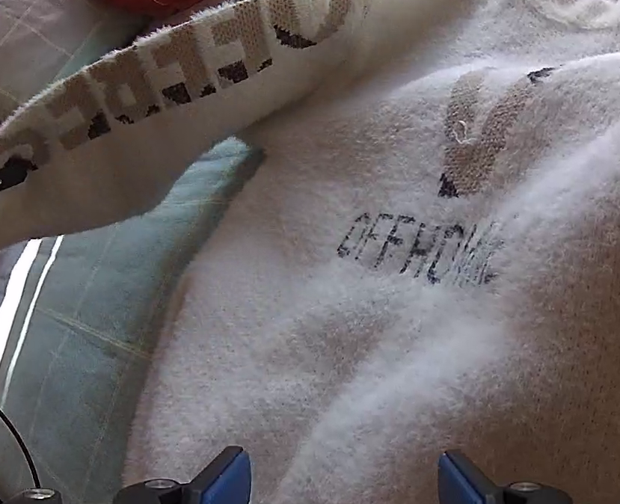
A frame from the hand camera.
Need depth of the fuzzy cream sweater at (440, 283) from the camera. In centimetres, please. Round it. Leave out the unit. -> 27
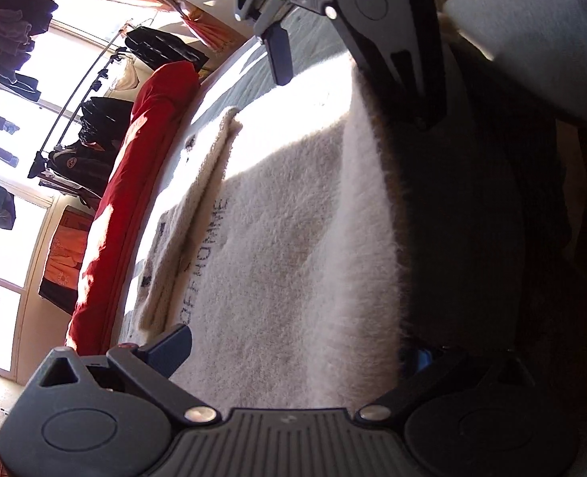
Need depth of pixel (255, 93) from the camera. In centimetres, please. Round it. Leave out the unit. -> 44
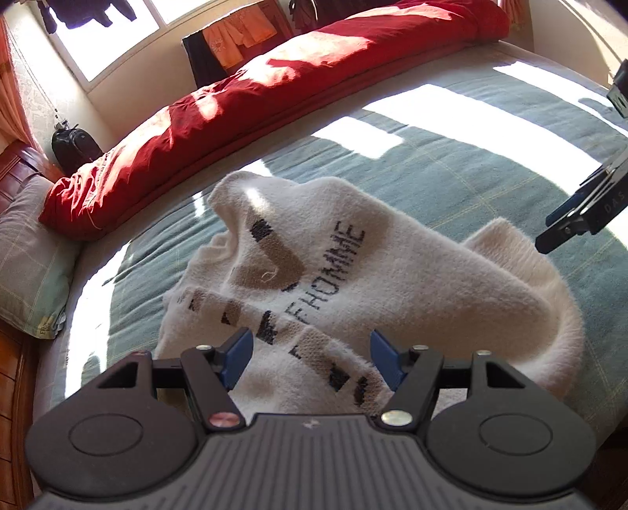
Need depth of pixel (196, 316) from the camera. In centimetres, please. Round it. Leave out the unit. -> 30
